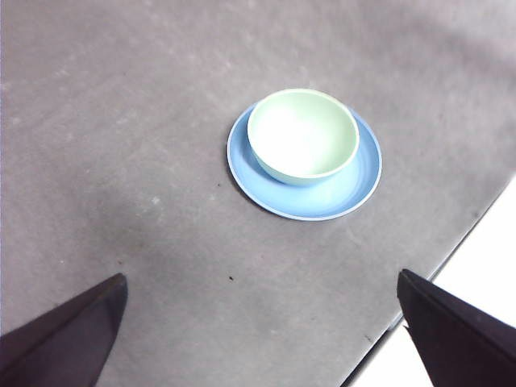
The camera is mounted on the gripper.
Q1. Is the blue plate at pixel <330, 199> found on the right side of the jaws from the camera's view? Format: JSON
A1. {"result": true}

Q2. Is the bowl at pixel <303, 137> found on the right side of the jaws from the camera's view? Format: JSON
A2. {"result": true}

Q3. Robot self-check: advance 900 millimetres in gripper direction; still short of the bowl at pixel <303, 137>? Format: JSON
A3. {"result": false}

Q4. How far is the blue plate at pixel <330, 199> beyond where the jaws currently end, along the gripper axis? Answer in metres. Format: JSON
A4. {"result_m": 0.318}

